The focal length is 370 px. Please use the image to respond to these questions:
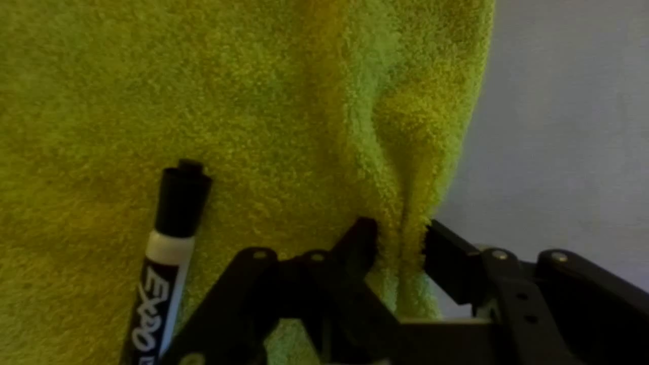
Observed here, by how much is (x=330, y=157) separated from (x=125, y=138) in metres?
0.081

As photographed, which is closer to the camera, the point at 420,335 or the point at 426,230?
the point at 420,335

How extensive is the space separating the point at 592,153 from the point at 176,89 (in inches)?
7.37

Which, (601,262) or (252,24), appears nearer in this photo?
(252,24)

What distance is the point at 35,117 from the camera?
141 mm

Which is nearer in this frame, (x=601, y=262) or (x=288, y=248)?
(x=288, y=248)

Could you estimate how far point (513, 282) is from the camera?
10.0 cm

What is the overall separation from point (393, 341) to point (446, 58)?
0.113 meters

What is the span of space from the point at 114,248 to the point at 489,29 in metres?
0.173

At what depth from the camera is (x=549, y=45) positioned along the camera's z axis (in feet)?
0.531

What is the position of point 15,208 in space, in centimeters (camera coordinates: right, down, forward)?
(-12.1, 0.9, 14.6)

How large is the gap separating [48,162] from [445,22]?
0.163 m

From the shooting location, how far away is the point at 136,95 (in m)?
0.143

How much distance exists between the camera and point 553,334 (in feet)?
0.261

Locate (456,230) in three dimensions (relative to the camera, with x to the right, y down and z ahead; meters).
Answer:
(0.062, 0.022, 0.176)

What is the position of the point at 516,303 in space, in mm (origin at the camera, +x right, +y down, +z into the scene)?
(48, 30, 93)

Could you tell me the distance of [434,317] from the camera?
0.154 metres

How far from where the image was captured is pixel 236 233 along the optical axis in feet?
0.518

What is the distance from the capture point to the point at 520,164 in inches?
6.78

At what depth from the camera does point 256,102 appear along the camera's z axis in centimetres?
14.7

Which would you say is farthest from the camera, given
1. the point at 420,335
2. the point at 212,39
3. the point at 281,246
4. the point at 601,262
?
the point at 601,262

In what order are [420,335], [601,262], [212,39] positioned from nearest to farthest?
[420,335], [212,39], [601,262]

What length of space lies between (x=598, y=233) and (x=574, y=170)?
3.7 cm
